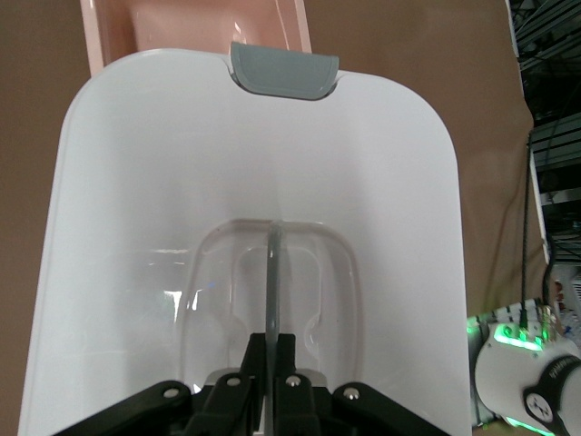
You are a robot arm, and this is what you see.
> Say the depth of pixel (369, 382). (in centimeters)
19.6 cm
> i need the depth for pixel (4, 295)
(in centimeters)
39.8 cm
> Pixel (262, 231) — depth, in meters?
0.198 m
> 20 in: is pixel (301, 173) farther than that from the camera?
no
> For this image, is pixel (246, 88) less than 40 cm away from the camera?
yes
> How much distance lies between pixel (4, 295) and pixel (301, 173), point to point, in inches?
15.8 in
